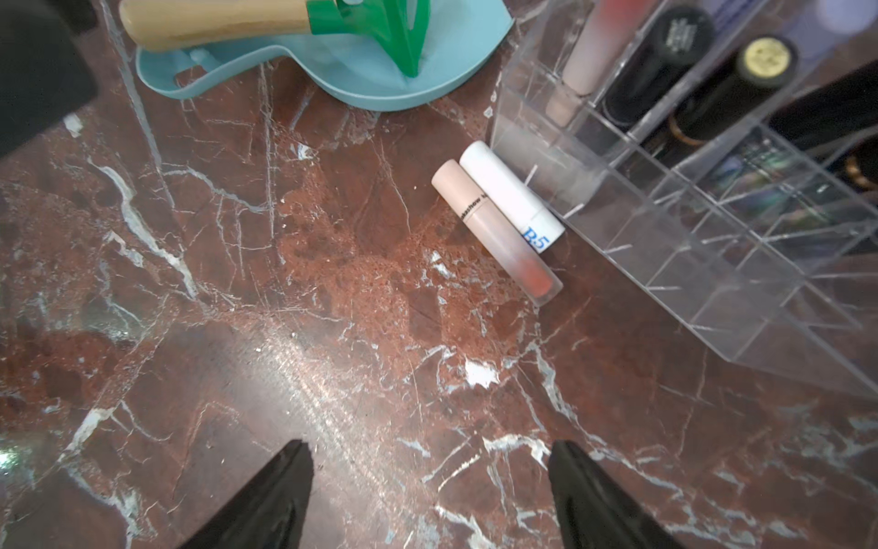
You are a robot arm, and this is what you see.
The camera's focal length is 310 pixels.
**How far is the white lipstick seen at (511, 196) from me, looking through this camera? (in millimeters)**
Approximately 170 millimeters.

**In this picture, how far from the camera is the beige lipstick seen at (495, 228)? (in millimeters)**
Close to 169 millimeters.

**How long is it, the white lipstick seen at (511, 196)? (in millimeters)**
I'd guess 68 millimeters.

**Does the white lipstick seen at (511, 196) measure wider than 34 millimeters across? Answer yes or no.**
No

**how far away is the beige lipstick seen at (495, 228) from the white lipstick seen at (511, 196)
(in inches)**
That's roughly 0.7 inches.

